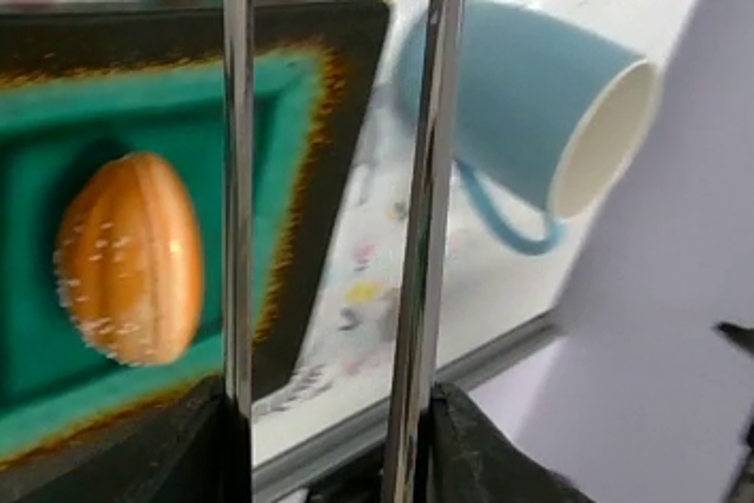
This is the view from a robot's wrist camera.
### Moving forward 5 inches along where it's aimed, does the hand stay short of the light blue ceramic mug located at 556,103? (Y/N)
Y

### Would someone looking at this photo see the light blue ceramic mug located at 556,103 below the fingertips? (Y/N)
N

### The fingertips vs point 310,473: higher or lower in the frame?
higher

